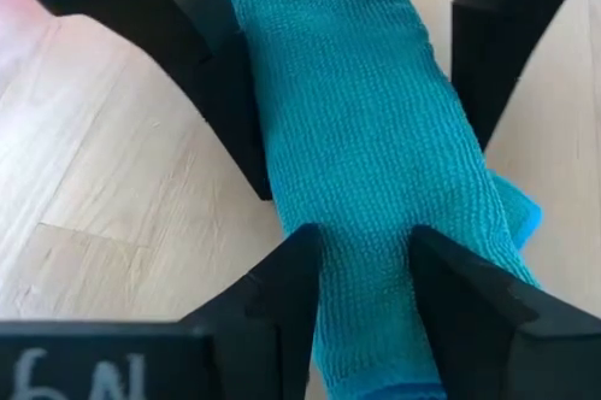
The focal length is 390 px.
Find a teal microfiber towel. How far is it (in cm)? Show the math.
Location: (377, 166)
Edges: (274, 200), (479, 149)
Size in the image = √((479 - 274)² + (200 - 149)²) = 211 px
Real size ≈ 6.0 cm
Distance from the camera = focal length · real size / size in the image = 390 · 6.0 / 211 = 11.1 cm
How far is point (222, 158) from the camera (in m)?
0.145
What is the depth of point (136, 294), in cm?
12.5
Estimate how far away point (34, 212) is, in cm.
13.9
